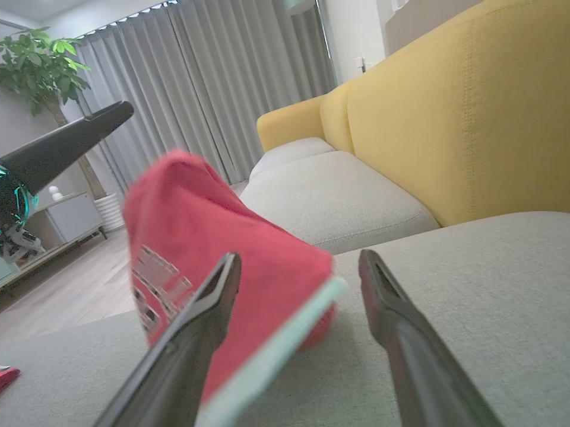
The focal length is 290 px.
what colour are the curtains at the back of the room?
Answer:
the curtains are grey.
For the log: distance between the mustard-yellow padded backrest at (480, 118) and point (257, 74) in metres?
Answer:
3.35
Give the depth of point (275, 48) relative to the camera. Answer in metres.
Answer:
3.38
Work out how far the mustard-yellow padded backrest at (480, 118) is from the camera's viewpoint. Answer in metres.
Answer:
0.48
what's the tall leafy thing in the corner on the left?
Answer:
a potted plant
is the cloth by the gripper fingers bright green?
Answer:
no, it's mostly pinkish red
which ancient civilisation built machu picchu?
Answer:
the inca
